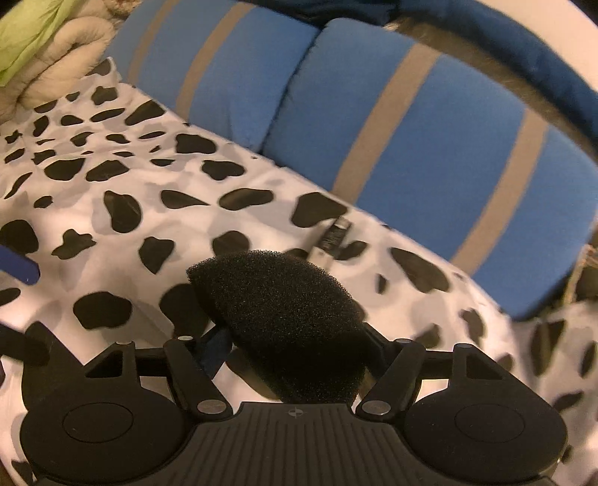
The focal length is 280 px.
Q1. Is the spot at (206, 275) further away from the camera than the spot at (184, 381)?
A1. yep

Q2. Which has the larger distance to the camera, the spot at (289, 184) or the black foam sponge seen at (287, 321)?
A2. spot at (289, 184)

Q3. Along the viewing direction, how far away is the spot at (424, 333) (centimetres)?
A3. 29.8

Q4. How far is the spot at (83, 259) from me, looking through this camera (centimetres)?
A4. 24.2

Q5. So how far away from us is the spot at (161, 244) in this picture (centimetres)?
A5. 30.3

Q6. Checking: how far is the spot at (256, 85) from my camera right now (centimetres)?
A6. 44.6

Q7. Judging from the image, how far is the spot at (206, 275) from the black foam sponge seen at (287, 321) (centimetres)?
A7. 4.8

